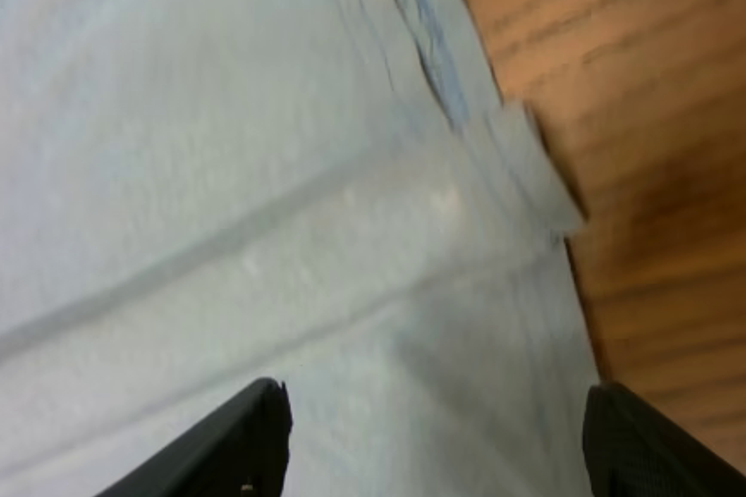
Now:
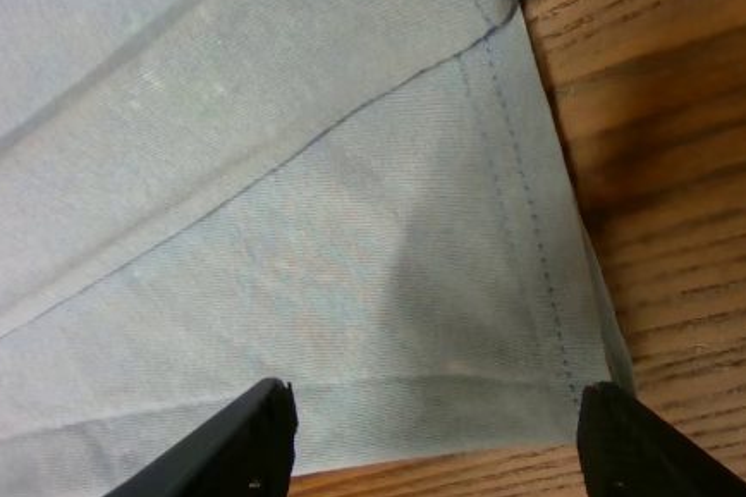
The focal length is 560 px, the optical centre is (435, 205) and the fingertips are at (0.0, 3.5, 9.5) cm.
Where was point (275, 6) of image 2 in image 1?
[361, 220]
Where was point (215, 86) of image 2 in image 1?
[302, 277]
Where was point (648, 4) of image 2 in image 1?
[667, 243]
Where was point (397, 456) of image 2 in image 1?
out of view
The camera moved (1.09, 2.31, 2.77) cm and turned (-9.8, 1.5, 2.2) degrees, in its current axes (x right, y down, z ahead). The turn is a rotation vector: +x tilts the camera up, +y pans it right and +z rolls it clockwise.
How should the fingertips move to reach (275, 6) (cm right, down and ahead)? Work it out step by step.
Same point in image 1: (361, 220)
Lens distortion: small
Without the rotation = (361, 220) rotated by (9.8, -1.5, -2.2) degrees = (344, 127)
Shift in y = 127 − 6 = 121 px
Pixels from centre = 127 − 205 = -78 px
Depth = (focal length × move down − pixels from centre × move ahead) / shift = (560 × 2.31 − (-78) × 2.77) / 121 = (1293.6 − (-216.06)) / 121 = 1509.66 / 121 = 12.5 cm
Right of the camera = (x − centre x) × depth / focal length = (275 − 435) × 12.5 / 560 = -3.6 cm
Down from the camera = (y − centre y) × depth / focal length = (6 − 205) × 12.5 / 560 = -4.4 cm
From the fingertips = (right, down, depth) − fingertips = (-3.6, -4.4, 12.5) − (0.0, 3.5, 9.5) = (-3.6, -7.9, 3.0) cm
Between the fingers? no
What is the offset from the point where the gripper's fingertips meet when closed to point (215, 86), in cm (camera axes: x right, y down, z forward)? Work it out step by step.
Same point in image 1: (302, 277)
Lens distortion: small
Without the rotation = (302, 277) rotated by (9.8, -1.5, -2.2) degrees = (289, 186)
Shift in y = 186 − 86 = 100 px
Pixels from centre = 186 − 205 = -19 px
Depth = (focal length × move down − pixels from centre × move ahead) / shift = (560 × 2.31 − (-19) × 2.77) / 100 = (1293.6 − (-52.63)) / 100 = 1346.23 / 100 = 13.5 cm
Right of the camera = (x − centre x) × depth / focal length = (215 − 435) × 13.5 / 560 = -5.3 cm
Down from the camera = (y − centre y) × depth / focal length = (86 − 205) × 13.5 / 560 = -2.9 cm
From the fingertips = (right, down, depth) − fingertips = (-5.3, -2.9, 13.5) − (0.0, 3.5, 9.5) = (-5.3, -6.4, 4.0) cm
Between the fingers? no
